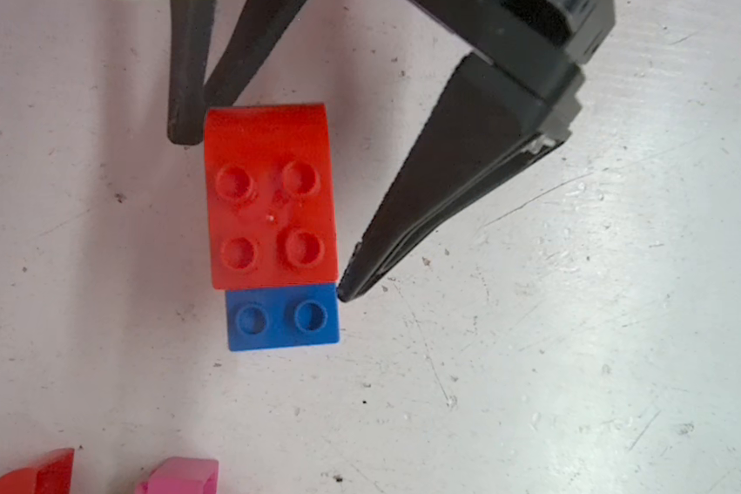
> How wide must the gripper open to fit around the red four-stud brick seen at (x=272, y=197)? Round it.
Somewhere near 4 centimeters.
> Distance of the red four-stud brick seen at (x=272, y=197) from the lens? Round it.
I'd estimate 17 centimeters.
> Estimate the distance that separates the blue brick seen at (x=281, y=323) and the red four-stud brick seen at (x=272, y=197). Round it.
Somewhere around 3 centimeters.
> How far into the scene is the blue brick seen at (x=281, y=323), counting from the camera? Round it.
The depth is 17 centimeters.
